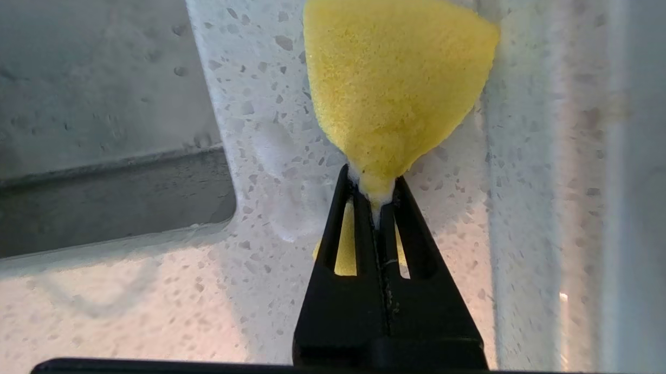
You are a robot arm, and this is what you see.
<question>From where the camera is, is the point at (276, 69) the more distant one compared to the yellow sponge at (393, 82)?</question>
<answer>Yes.</answer>
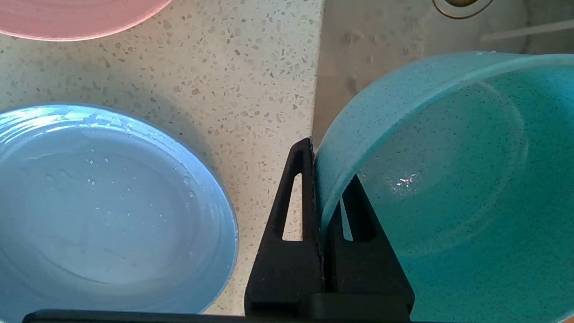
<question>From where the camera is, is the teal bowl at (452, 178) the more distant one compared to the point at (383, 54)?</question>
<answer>No.</answer>
